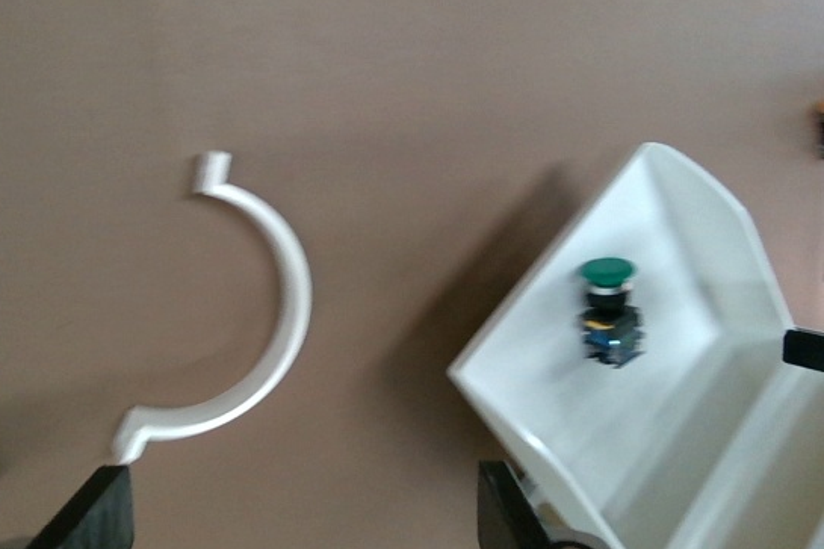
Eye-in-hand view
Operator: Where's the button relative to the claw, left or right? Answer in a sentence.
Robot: In the photo, the button is found to the right of the gripper.
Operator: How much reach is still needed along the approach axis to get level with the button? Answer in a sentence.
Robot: The gripper's remaining advance to be level with the button is 28.9 centimeters.
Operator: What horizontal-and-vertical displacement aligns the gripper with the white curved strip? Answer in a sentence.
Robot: The in-plane displacement between the gripper axis and the white curved strip amounts to 1.8 centimeters left and 1.0 centimeters up.
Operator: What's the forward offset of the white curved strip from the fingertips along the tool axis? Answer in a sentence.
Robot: Measured along the approach axis, the fingertips are short of the white curved strip by 23.6 centimeters.
